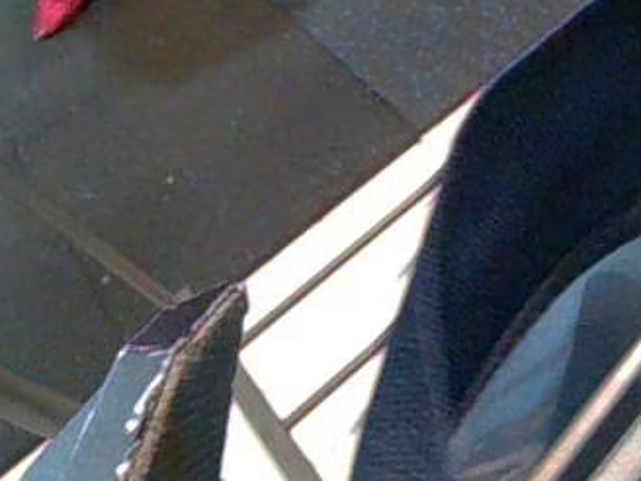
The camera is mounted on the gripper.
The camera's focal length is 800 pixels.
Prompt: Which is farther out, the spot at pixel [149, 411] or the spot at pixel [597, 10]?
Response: The spot at pixel [597, 10]

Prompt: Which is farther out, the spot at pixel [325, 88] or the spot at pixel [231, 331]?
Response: The spot at pixel [325, 88]

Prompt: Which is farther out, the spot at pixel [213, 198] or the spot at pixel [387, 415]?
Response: The spot at pixel [213, 198]

